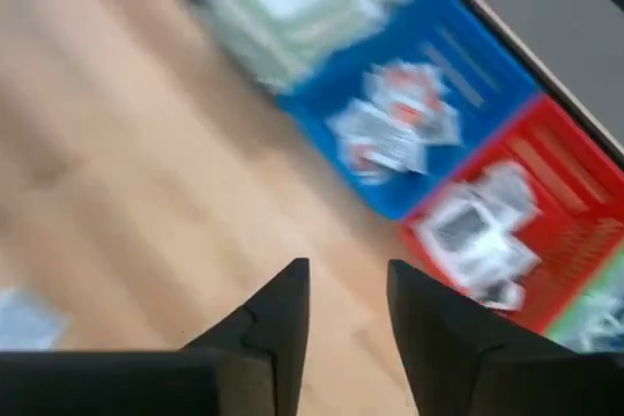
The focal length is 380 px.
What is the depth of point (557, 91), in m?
0.319
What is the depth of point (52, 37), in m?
0.293
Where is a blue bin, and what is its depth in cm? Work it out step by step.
Location: (432, 22)
Opposite edges: (333, 164), (485, 26)
Apparent size = sqrt((485 - 333)^2 + (164 - 26)^2) = 205 px
Actual size ≈ 15.0 cm
Depth = focal length * actual size / apparent size = 380 * 15.0 / 205 = 27.8 cm
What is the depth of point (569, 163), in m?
0.285
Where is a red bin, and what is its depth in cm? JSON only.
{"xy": [594, 206], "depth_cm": 28.6}
